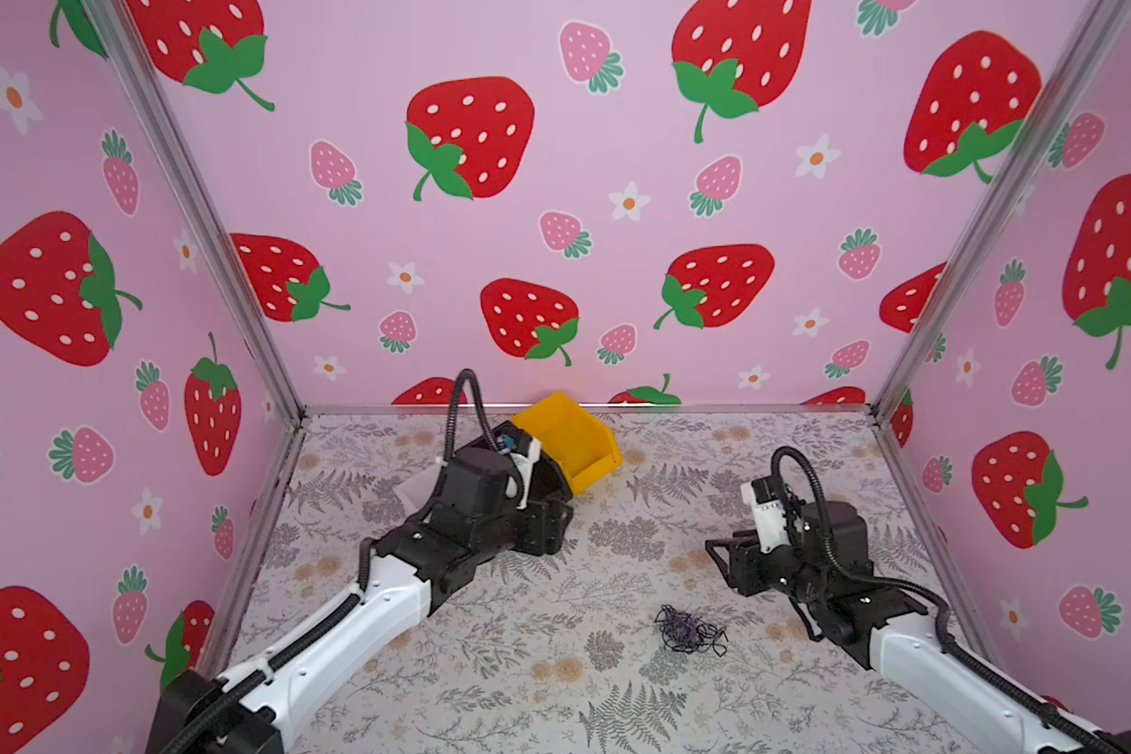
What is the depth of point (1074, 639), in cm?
79.5
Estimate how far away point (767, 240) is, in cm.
100.9
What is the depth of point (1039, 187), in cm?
88.4
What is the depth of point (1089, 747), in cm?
43.9
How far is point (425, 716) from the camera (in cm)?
86.0
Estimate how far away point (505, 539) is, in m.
0.701
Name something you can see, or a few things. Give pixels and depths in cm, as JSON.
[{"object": "yellow plastic bin", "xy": [587, 447], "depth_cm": 110.4}]
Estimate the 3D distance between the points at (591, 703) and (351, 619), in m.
0.471
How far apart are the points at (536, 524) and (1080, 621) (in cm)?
71.8
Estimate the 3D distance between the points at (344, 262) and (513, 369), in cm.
34.9
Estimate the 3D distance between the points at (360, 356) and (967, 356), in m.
1.067
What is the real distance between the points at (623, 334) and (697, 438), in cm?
24.7
